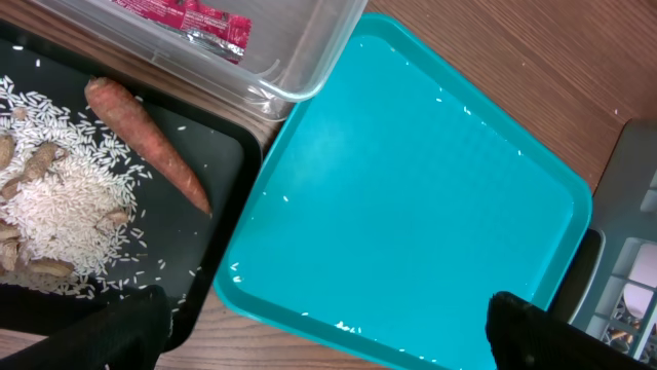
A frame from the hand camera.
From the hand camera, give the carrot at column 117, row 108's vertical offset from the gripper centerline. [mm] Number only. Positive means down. -19
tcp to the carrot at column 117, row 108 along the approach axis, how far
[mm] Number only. 162
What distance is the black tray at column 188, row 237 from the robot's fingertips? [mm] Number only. 224
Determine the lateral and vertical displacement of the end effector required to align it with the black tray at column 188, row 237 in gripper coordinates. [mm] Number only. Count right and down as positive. -121, 92
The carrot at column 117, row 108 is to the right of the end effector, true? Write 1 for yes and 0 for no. 0
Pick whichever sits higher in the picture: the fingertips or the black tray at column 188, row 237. the black tray at column 188, row 237
